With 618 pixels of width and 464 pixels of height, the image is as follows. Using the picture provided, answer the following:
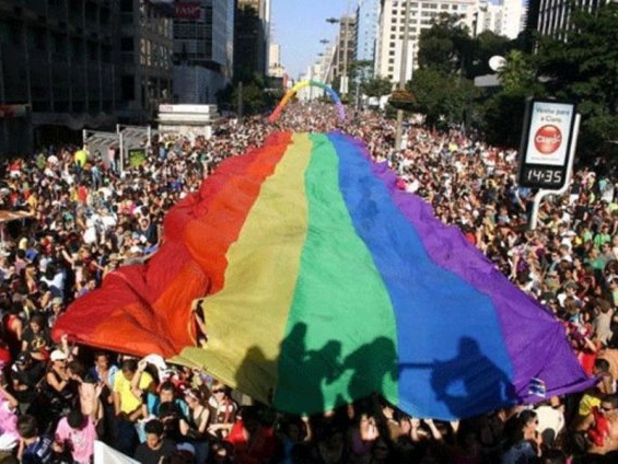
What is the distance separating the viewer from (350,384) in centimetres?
648

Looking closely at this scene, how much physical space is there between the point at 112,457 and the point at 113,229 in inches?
409

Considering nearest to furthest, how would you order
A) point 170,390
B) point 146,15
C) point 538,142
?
1. point 170,390
2. point 538,142
3. point 146,15

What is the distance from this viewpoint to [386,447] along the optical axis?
19.2ft

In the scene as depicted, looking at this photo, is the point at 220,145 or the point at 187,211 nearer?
the point at 187,211

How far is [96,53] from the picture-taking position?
46.4 m

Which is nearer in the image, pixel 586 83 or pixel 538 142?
pixel 538 142

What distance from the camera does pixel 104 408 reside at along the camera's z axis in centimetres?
622

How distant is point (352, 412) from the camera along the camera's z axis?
6.58 meters

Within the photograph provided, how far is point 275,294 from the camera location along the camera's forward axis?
7355 mm

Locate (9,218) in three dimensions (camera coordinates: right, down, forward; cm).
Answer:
(-585, -27, 1289)

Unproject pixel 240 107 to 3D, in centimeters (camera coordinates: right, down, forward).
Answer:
(-793, -1428, 7593)

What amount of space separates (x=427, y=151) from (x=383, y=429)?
28102 millimetres

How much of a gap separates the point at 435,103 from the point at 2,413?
53809mm

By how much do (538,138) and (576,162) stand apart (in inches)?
633

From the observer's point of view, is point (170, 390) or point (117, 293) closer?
point (170, 390)

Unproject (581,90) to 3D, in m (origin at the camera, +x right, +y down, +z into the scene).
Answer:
(11.08, -5.76, 26.85)

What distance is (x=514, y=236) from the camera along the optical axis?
13.7m

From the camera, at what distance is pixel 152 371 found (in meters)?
6.53

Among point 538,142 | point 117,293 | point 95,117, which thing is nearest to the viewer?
point 117,293

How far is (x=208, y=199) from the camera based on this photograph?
12.2m

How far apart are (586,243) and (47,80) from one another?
31.5 metres

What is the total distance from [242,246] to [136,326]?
95.6 inches
